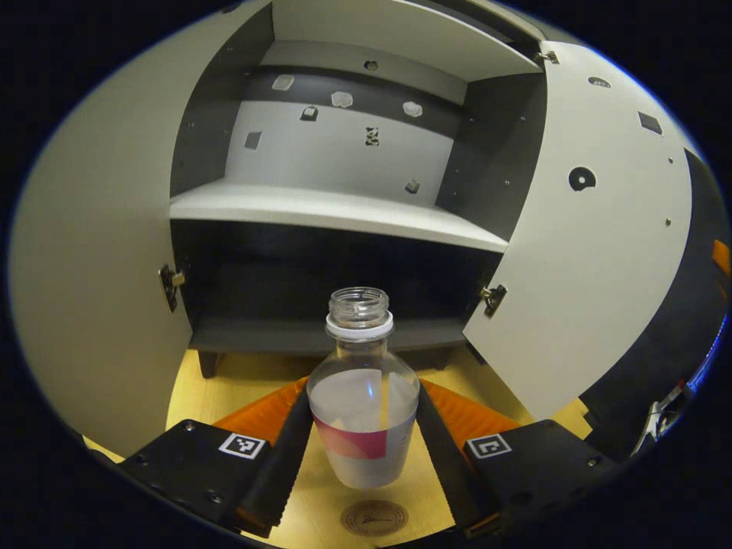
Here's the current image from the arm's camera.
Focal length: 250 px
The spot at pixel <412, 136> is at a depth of 45.1 cm.
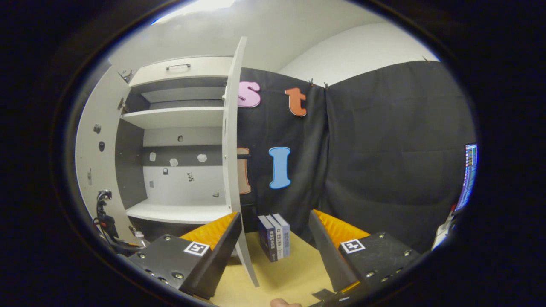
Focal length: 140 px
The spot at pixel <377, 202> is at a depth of 59.3 cm.
